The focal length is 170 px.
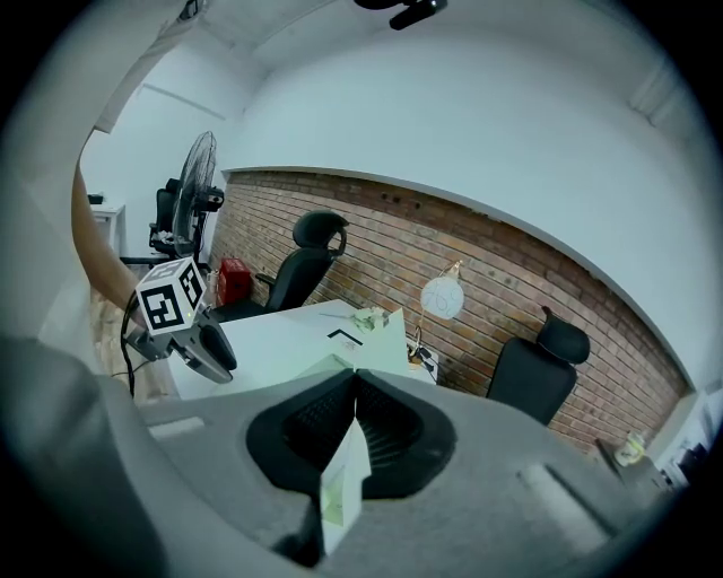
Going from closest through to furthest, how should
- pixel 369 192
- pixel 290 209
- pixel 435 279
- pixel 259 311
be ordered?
pixel 435 279 < pixel 369 192 < pixel 259 311 < pixel 290 209

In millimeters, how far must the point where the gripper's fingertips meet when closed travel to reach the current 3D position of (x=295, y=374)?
352

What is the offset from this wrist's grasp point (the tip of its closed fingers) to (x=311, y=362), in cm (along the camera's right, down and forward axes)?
(-11.7, 16.2, 33.4)

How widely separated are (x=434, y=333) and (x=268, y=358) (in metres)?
0.724

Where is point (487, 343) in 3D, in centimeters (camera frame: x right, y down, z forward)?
(61.2, 27.7, 67.0)

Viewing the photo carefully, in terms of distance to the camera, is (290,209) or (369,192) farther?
(290,209)

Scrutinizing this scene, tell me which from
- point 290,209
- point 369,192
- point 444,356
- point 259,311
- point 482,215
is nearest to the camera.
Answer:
point 482,215

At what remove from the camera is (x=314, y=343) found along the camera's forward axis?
0.526 metres

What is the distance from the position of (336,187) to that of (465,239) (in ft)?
2.678

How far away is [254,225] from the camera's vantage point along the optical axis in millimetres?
1446

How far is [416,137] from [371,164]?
255 mm

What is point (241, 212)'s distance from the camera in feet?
5.230

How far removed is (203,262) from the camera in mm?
2102

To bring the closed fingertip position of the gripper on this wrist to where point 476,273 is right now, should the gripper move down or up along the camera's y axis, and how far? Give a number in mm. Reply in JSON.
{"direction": "up", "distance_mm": 103}

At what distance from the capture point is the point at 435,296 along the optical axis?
482 millimetres

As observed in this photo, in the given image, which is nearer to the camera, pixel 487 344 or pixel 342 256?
pixel 487 344

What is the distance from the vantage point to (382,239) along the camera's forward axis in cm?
89.2

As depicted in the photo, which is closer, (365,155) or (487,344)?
(487,344)

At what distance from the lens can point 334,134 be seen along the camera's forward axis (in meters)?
0.847

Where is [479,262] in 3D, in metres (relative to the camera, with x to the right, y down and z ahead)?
(0.556, -0.101, 0.680)

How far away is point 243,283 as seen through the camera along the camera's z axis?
139.6 cm

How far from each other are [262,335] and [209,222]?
101.45 inches

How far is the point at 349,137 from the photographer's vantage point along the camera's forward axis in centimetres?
80.2

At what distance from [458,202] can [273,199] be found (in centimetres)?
137.4

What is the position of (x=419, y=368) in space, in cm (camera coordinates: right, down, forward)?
(23.4, 31.1, 58.1)

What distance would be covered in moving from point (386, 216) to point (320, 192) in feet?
1.705

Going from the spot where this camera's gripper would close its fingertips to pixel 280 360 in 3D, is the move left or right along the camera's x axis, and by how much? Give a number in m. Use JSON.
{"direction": "left", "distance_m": 0.189}
